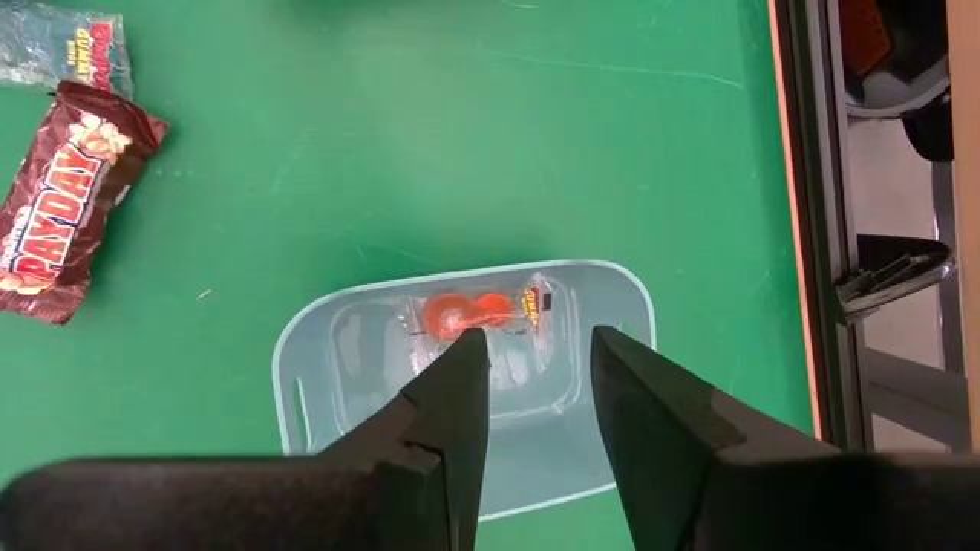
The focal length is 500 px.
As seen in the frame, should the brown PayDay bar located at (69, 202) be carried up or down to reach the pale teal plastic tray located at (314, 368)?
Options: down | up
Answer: down
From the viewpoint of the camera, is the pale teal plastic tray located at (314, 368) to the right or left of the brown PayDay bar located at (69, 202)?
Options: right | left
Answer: right
